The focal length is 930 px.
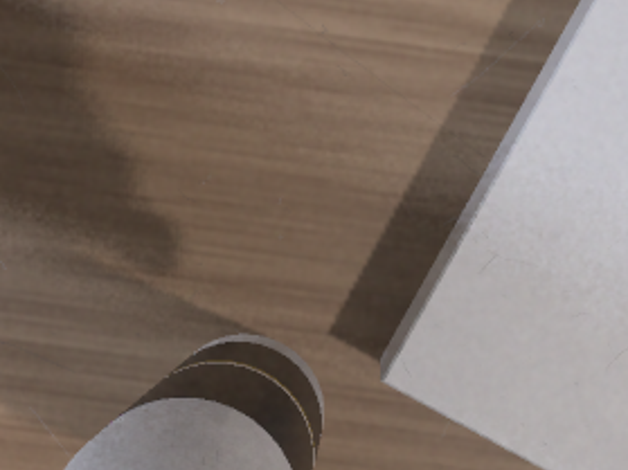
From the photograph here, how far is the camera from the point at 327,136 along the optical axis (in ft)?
0.963

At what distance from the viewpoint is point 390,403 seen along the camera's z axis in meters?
0.296

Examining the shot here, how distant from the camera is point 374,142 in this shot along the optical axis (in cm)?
29.3

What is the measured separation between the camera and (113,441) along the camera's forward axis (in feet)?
0.602

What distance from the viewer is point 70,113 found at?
0.981ft
